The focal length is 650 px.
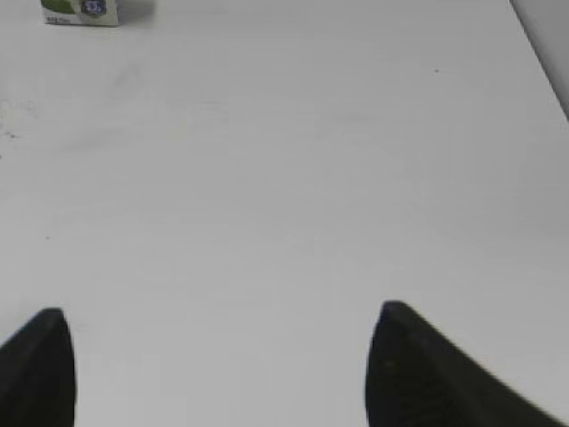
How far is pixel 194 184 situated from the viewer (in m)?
0.452

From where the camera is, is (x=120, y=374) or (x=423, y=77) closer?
(x=120, y=374)

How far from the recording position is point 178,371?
0.364 m

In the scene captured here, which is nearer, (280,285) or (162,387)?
(162,387)

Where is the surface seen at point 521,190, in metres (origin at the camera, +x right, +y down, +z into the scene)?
(0.157, -0.015, 0.449)

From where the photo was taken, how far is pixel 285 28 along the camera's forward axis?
0.565 meters

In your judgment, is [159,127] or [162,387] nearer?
[162,387]

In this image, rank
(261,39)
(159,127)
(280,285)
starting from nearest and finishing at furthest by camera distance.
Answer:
(280,285) < (159,127) < (261,39)

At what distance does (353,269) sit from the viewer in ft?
1.336

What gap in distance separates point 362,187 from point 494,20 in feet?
0.749

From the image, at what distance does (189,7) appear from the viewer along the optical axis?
582 millimetres

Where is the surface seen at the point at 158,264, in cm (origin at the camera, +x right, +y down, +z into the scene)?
(-8.0, 3.3, 41.0)

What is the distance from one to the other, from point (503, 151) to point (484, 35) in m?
0.139

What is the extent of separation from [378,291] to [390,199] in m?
0.075

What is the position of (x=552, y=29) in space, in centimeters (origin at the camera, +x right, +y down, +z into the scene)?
(21.6, -14.9, 55.3)

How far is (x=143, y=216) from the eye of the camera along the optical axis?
0.433 meters

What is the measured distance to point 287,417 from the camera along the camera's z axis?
348mm

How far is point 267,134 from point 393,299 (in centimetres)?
16.2

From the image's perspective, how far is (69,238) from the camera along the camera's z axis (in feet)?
1.382

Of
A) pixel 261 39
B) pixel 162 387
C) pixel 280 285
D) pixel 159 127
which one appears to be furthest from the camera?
pixel 261 39

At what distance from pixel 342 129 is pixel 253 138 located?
0.217 ft

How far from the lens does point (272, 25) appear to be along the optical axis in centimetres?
56.6

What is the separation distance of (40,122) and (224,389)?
262 mm
